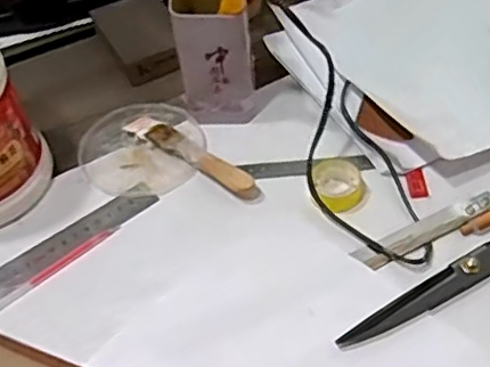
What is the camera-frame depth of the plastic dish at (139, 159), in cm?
56.4
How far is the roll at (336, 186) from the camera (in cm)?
53.1
